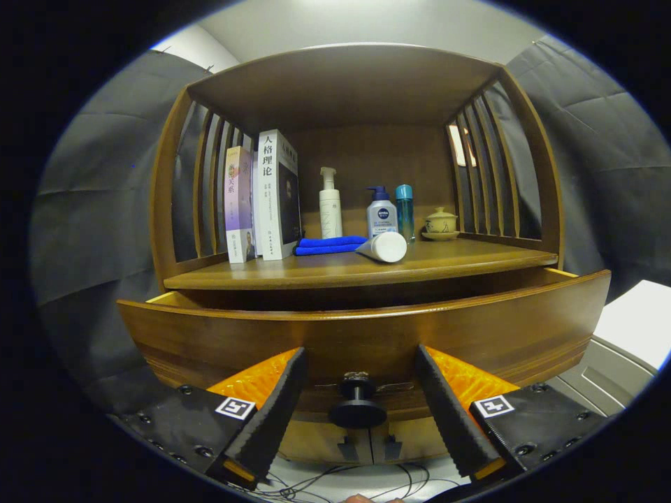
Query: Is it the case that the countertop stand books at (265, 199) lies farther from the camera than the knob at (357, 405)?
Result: Yep
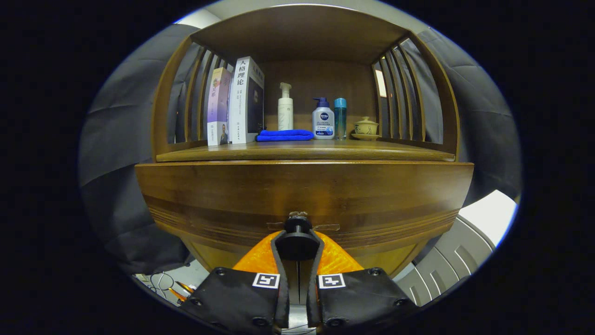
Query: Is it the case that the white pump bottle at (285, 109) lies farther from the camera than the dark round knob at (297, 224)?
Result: Yep
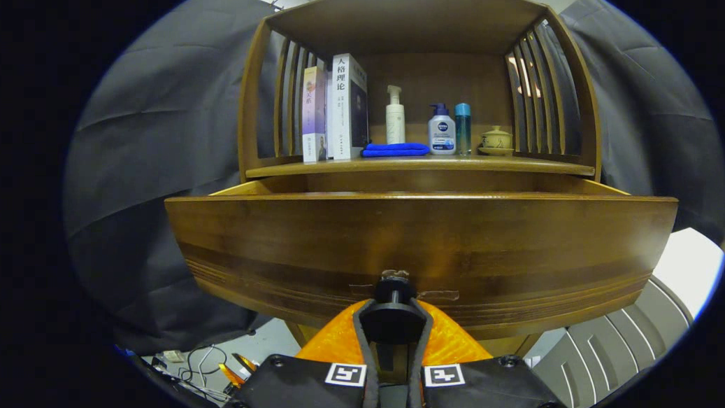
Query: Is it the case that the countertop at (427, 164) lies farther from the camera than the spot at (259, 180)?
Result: Nope
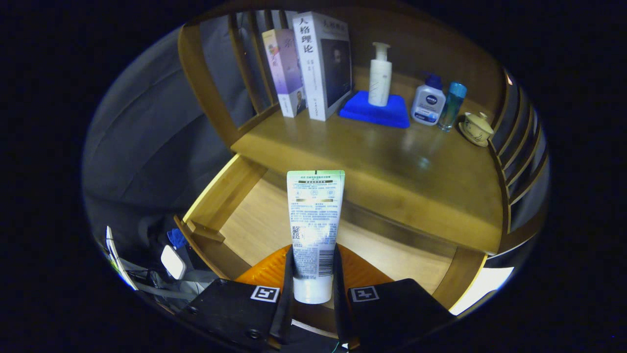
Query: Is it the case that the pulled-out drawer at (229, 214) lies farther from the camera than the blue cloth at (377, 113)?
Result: Yep
